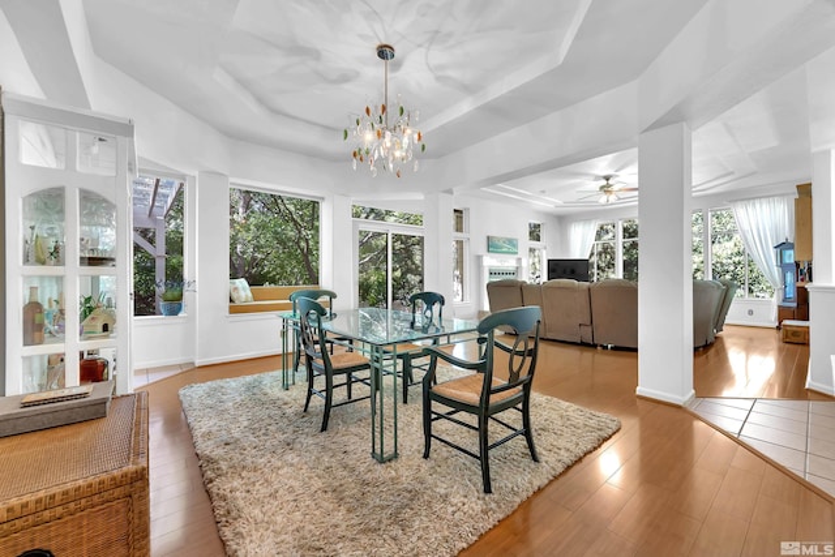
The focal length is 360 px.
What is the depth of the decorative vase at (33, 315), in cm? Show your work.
Opposite edges: (34, 285), (33, 345)
Physical span ≈ 26.1 cm
Span in pixels = √((34 - 33)² + (345 - 285)²) = 60 px
Distance = focal length · physical span / span in pixels = 360 · 26.1 / 60 = 156.6 cm
